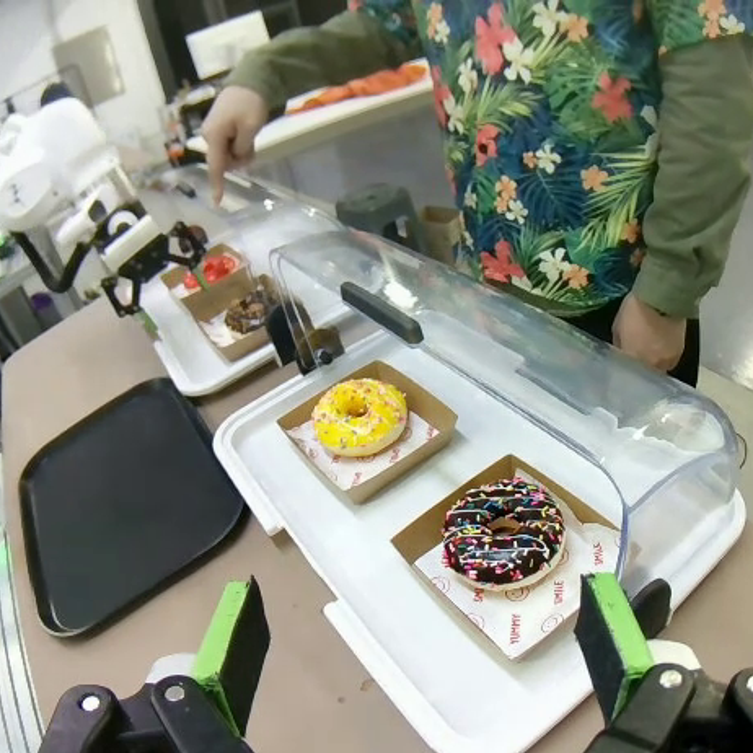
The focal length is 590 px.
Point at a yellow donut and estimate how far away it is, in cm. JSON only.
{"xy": [362, 414], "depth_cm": 58.2}
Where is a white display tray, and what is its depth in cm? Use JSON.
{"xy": [481, 708], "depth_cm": 36.8}
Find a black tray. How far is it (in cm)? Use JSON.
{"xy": [129, 497], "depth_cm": 57.5}
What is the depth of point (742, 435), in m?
1.562
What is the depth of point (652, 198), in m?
0.604
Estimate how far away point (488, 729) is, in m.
0.357
